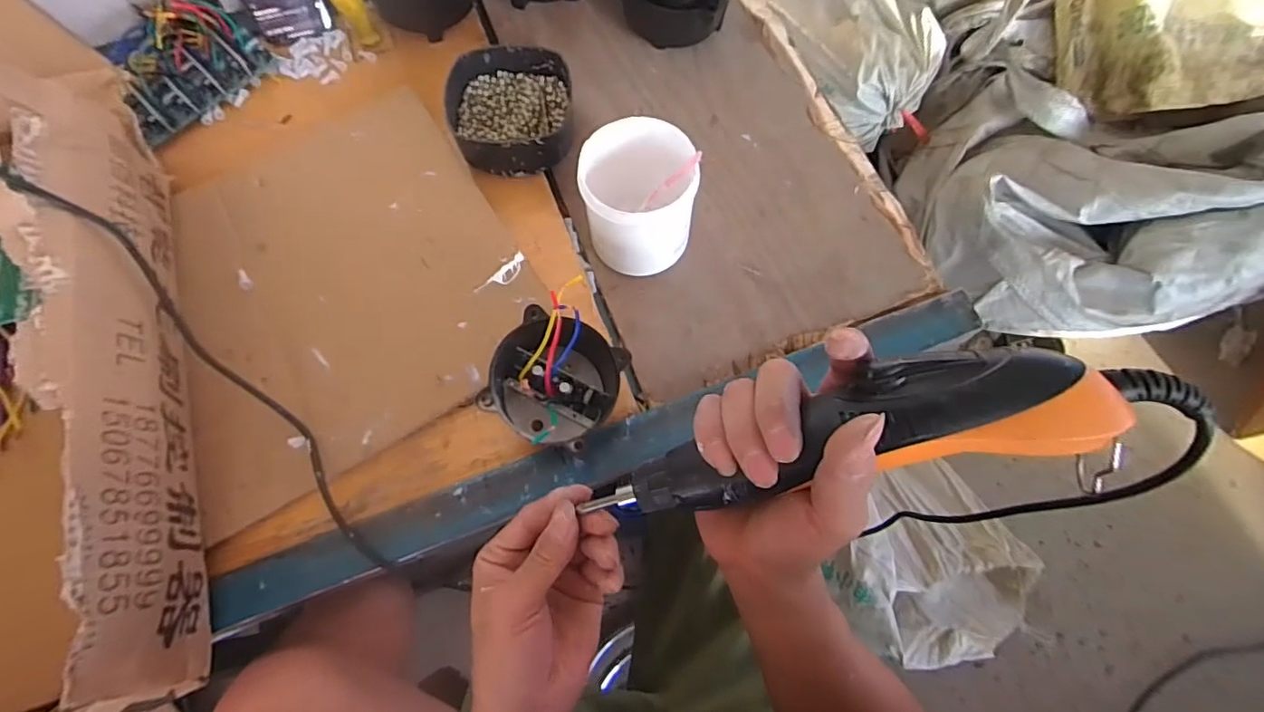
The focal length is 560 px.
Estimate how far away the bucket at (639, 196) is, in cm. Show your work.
Edge pixels: (639, 116), (639, 276)
Physical size ≈ 14.0 cm
Apparent size = 276 − 116 = 160 px
Distance from the camera = focal length × physical size ÷ apparent size = 560 × 14.0 ÷ 160 = 49.0 cm
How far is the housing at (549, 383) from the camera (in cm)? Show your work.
Edge pixels: (499, 341), (608, 418)
Physical size ≈ 10.3 cm
Apparent size = √((608 − 499)² + (418 − 341)²) = 133 px
Distance from the camera = focal length × physical size ÷ apparent size = 560 × 10.3 ÷ 133 = 43.4 cm
